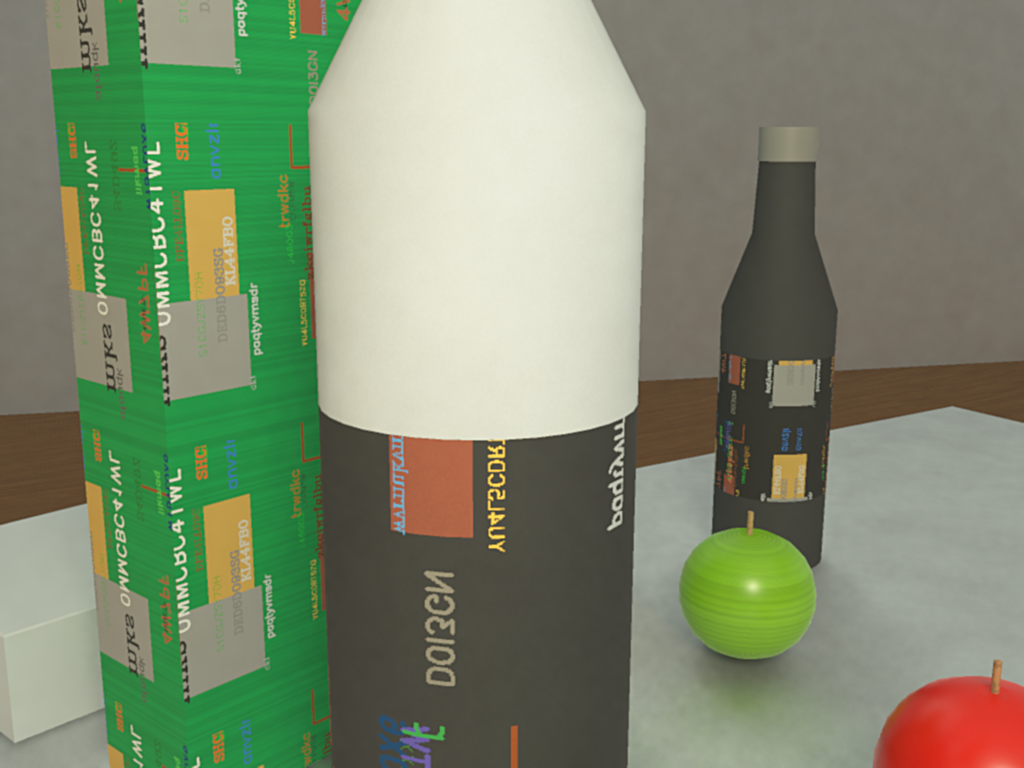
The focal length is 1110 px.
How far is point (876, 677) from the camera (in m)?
0.477
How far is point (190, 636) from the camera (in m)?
0.360
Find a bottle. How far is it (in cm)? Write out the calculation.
Position in the image: (777, 358)
Endpoints: (720, 342), (834, 349)
Apparent size = √((834 − 720)² + (349 − 342)²) = 114 px
Real size ≈ 5.8 cm
Distance = focal length × real size ÷ apparent size = 1110 × 5.8 ÷ 114 = 56.5 cm
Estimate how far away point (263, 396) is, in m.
0.368
